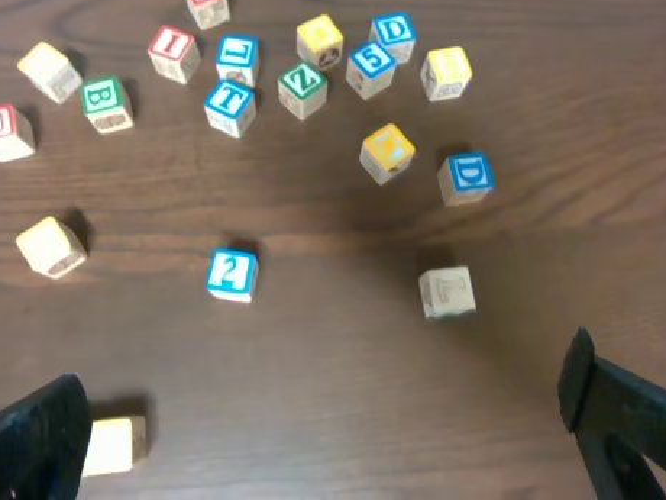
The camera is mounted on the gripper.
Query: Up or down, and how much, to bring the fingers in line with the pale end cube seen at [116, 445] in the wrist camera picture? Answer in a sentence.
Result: The end-effector-frame vertical offset from the gripper line to the pale end cube seen at [116, 445] comes out to 17.1 centimetres down.
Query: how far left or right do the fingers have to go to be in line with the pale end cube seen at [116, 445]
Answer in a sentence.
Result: For the fingers to line up with the pale end cube seen at [116, 445], the hand should shift 12.6 centimetres to the left.
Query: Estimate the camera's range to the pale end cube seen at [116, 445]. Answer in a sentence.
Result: Relative to the camera, the pale end cube seen at [116, 445] sits at a depth of 29.4 centimetres.
